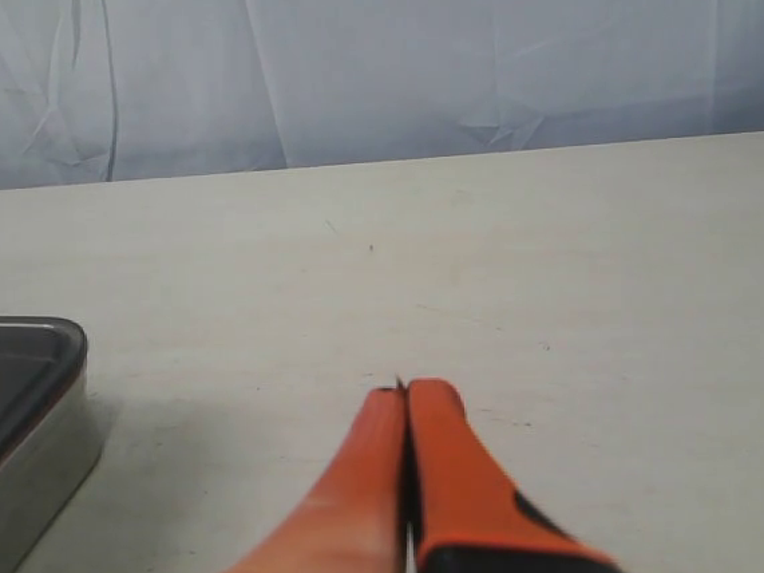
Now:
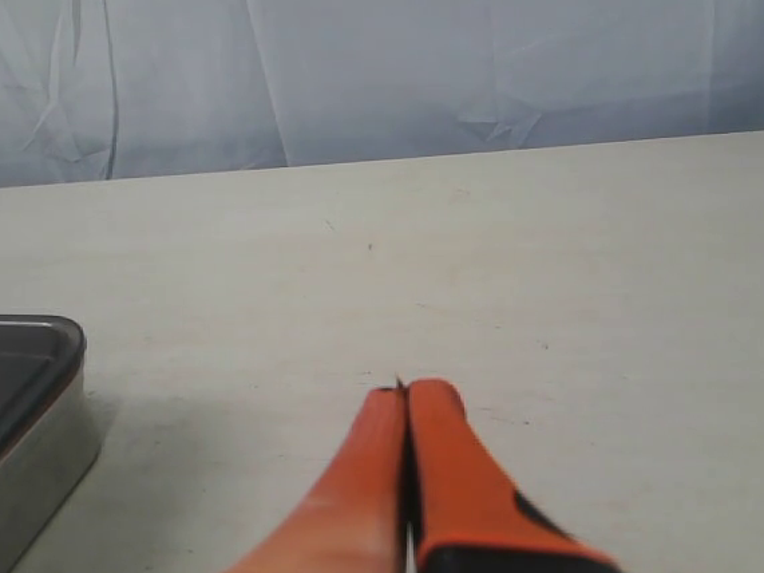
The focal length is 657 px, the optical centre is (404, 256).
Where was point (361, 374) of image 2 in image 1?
[362, 375]
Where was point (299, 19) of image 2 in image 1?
[298, 22]
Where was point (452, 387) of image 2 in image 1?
[453, 387]
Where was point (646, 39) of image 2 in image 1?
[645, 41]
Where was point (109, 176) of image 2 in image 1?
[108, 178]
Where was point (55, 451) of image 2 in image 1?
[56, 453]
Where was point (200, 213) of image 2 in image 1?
[200, 216]
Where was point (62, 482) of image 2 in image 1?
[63, 484]
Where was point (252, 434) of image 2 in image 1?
[253, 436]
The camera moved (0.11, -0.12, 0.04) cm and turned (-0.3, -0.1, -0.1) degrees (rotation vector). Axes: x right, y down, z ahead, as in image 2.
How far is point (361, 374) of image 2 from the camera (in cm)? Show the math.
In image 1: (362, 375)
Lens distortion: small
Corrected for the turn = (362, 375) rotated by (0.3, 0.1, 0.1) degrees = (363, 371)
Shift in y = 371 - 374 = -3 px, too small to triangulate
Depth by eye: about 41.2 cm
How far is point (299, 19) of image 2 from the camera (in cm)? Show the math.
In image 1: (298, 22)
Lens distortion: small
Corrected for the turn = (298, 22) rotated by (0.3, 0.1, 0.1) degrees = (299, 18)
Shift in y = 18 - 19 = -1 px, too small to triangulate
Depth by eye: about 68.4 cm
